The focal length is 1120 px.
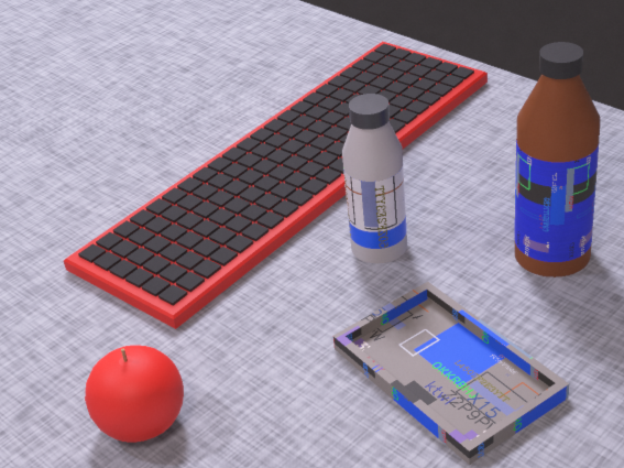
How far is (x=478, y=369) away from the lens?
0.784 meters

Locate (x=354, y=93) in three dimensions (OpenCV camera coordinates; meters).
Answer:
(0.042, -0.137, 1.082)

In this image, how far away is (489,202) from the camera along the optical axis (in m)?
0.946

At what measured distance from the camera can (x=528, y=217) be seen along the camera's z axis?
2.749 feet

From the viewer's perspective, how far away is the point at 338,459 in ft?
2.411

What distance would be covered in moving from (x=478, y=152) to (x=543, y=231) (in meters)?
0.186

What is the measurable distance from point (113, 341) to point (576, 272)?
359 mm

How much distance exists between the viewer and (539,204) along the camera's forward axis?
823mm

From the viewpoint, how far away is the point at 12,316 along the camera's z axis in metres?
0.886

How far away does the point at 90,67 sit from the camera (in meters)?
1.207

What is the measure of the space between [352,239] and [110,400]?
256mm

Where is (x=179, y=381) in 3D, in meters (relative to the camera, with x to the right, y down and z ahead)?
(-0.089, 0.100, 0.755)

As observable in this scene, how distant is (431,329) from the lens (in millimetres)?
822

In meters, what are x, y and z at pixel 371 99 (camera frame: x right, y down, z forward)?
(0.045, -0.101, 0.836)

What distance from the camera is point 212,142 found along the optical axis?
1.063 m
